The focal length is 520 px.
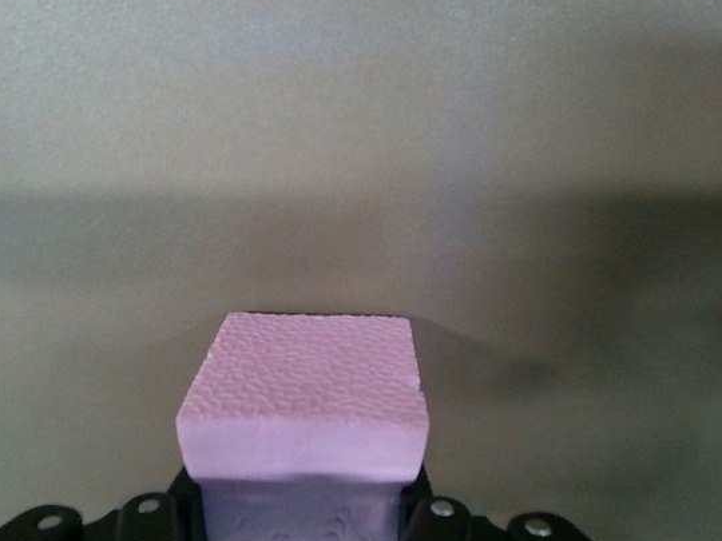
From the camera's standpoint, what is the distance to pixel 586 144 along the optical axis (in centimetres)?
15.8

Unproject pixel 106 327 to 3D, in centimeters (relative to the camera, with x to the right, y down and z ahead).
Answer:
(-8.8, 2.0, 17.4)

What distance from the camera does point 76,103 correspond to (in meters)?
0.15

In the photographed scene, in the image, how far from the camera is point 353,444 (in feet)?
0.39

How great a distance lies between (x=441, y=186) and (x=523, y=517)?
0.09 m

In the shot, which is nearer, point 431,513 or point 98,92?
point 431,513

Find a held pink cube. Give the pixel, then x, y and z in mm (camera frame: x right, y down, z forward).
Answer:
[305, 425], at (-13, 35, 116)

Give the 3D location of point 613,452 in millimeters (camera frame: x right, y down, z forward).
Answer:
(92, 67, 190)

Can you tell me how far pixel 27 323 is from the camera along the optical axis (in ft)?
0.57

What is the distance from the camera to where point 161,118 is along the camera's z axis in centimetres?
15.6

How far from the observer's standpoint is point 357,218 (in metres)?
0.17

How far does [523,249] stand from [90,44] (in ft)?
0.48

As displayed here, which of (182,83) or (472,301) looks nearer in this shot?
(182,83)

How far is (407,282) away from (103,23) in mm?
119

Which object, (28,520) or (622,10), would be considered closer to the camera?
(28,520)

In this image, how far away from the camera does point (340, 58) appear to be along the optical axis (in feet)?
0.49

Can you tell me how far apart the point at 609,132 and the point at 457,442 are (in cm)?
11.5

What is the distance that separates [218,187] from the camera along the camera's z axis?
0.16 m
